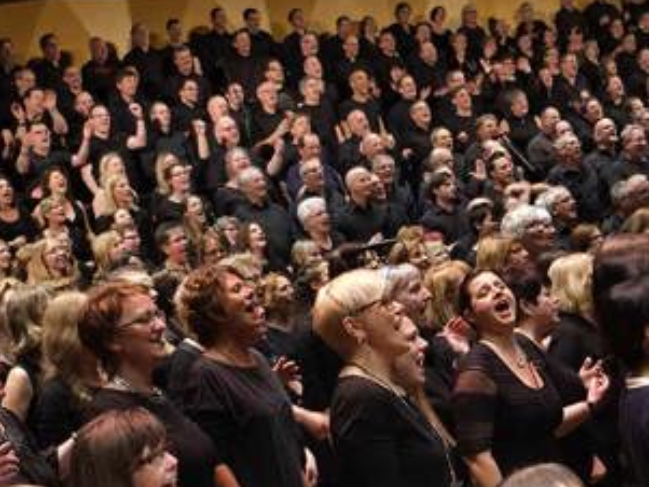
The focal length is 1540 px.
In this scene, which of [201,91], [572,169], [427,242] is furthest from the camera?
[201,91]

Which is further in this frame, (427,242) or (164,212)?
(164,212)

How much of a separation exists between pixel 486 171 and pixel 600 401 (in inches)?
231

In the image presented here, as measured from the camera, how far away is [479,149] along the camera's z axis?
34.5ft

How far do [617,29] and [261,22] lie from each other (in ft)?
11.6

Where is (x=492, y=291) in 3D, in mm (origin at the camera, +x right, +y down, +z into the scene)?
(472, 136, 4289)

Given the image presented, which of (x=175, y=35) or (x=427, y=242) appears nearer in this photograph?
(x=427, y=242)

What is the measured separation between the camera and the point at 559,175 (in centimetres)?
1028

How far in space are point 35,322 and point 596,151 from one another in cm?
708

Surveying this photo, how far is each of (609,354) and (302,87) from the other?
871 centimetres

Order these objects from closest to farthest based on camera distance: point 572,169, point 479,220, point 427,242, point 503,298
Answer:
point 503,298 → point 427,242 → point 479,220 → point 572,169

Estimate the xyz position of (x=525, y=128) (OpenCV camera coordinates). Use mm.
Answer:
(1619, -933, 12372)

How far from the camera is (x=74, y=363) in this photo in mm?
4221

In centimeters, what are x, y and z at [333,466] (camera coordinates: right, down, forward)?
(3, 74, 507)

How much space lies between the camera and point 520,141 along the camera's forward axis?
39.9 ft

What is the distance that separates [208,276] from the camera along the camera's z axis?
4.08 metres

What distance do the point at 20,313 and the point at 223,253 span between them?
255 cm

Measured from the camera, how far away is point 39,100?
11.1 m

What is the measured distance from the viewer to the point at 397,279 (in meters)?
4.60

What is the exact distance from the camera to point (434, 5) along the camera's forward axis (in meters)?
16.7

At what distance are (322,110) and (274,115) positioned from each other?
47cm

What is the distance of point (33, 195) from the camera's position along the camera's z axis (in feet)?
31.4
